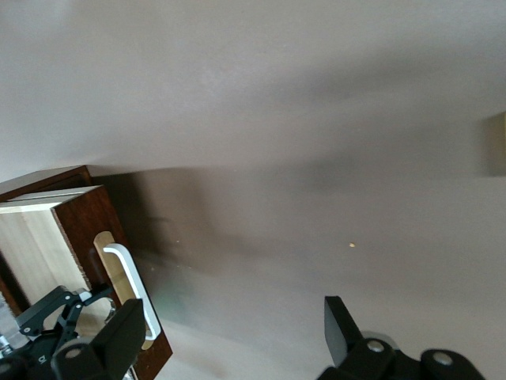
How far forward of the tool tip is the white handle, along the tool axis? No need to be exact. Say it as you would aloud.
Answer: Two hundred seventy-one millimetres.
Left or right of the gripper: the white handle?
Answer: Left.
